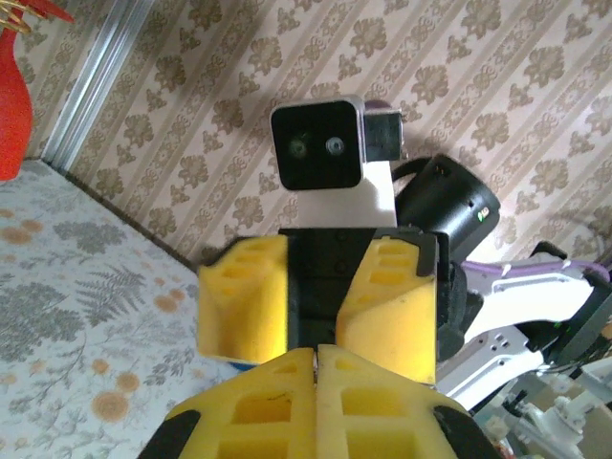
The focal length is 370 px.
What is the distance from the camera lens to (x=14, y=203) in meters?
0.602

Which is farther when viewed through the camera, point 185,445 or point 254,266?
point 254,266

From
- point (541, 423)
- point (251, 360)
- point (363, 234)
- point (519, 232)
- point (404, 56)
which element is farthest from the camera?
point (541, 423)

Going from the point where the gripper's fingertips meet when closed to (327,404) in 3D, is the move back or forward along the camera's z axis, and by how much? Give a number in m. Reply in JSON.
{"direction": "back", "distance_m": 0.029}

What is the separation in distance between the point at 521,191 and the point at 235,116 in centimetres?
57.0

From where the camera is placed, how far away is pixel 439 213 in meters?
0.239

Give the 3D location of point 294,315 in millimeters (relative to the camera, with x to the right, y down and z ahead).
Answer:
(-7, 40, 177)

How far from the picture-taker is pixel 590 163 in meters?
0.675

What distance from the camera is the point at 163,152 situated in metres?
0.772

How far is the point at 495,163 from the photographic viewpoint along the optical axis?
2.279 feet

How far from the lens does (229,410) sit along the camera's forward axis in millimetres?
66

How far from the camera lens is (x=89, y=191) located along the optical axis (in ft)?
2.675

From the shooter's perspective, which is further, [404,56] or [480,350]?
[404,56]

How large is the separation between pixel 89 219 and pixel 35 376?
14.01 inches

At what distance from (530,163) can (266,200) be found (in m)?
0.509

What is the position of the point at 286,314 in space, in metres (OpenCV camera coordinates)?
(-0.010, 0.037, 0.163)

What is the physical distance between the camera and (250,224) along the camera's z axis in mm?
781

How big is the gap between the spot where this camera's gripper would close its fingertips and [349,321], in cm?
1.4

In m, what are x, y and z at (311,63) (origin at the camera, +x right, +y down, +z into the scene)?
(0.004, -0.312, 0.697)

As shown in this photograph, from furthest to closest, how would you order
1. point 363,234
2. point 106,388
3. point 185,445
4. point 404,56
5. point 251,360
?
point 404,56
point 106,388
point 363,234
point 251,360
point 185,445

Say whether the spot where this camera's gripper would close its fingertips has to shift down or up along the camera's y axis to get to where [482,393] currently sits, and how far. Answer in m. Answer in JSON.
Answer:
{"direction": "down", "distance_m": 0.162}

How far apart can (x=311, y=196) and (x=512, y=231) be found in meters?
0.659

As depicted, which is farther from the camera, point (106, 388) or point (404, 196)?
point (106, 388)

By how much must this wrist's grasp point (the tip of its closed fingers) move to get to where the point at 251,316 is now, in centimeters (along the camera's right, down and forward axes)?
(-2.1, -0.5, 3.1)

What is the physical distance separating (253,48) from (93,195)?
1.549 feet

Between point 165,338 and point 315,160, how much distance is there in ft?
1.601

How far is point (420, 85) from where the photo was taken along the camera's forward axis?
0.681m
